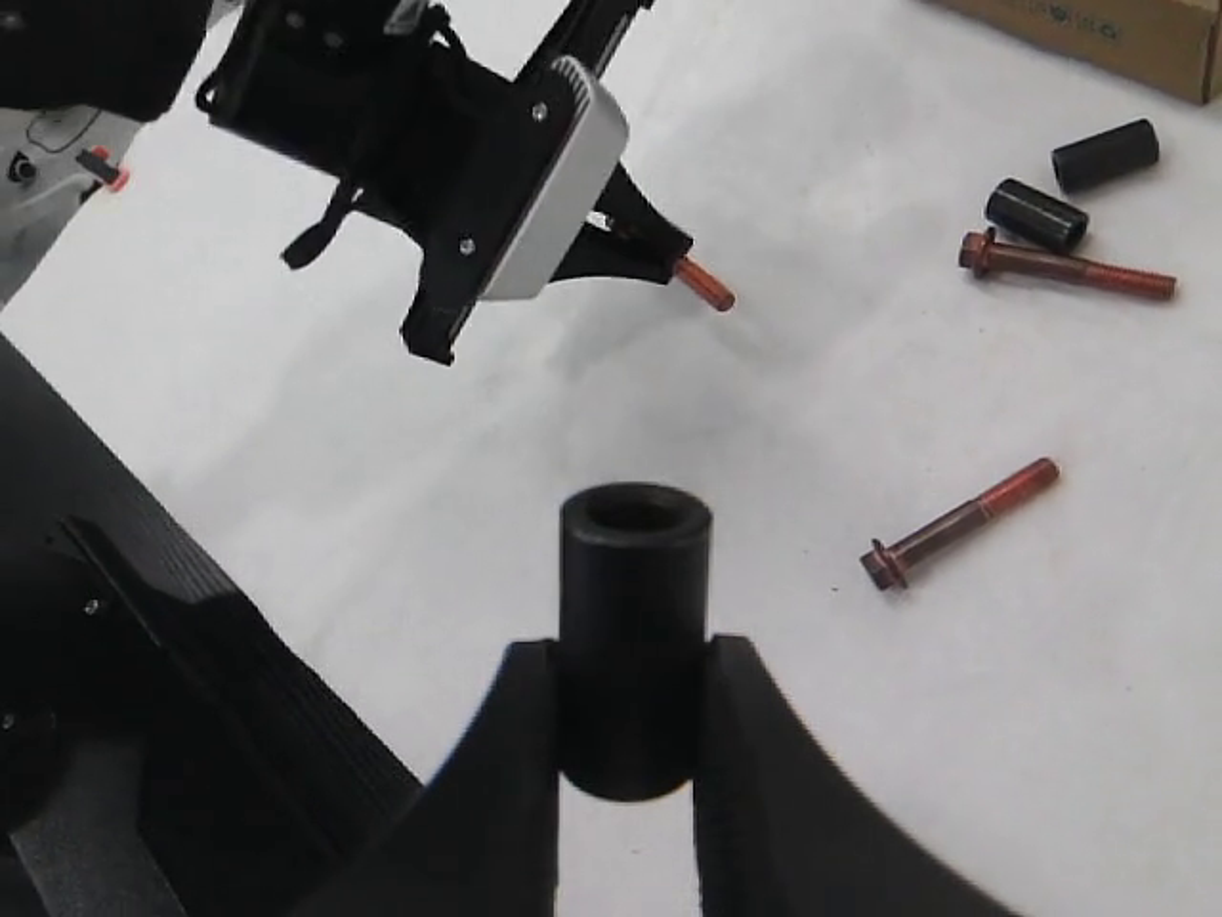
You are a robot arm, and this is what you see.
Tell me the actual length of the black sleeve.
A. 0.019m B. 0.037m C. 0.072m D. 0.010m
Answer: B
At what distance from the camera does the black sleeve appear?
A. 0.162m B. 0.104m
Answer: B
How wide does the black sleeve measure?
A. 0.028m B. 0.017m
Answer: B
